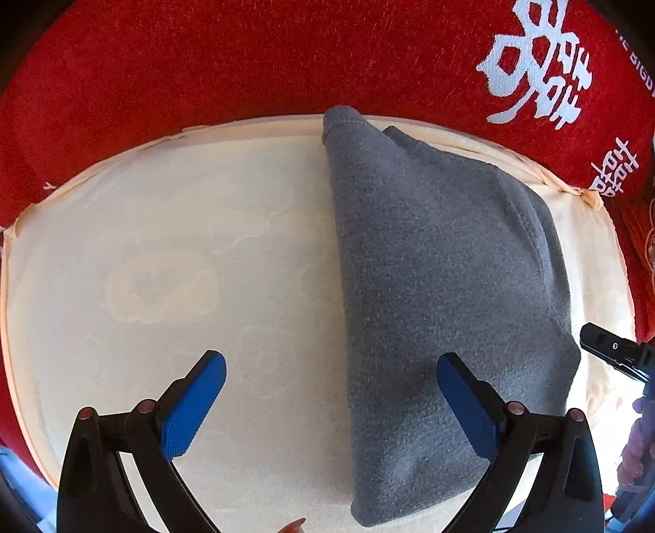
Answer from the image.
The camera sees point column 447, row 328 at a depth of 122 millimeters.
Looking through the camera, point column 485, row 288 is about 132 millimeters away.
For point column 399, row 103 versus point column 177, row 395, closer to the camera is point column 177, row 395.
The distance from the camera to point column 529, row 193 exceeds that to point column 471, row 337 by 51 millimeters.
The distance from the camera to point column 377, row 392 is 111 millimeters.
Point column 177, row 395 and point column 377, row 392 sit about 88 millimeters from each other.
